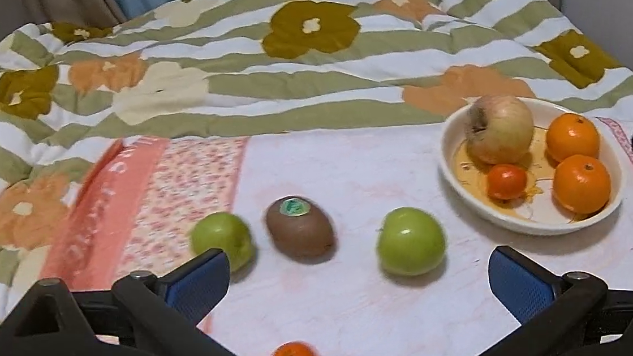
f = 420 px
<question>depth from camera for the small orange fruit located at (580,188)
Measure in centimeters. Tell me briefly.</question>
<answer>34.5 cm.</answer>
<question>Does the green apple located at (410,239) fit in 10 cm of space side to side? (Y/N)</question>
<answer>Y</answer>
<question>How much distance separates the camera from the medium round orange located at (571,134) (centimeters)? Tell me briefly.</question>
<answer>I'd say 39.3 cm.</answer>
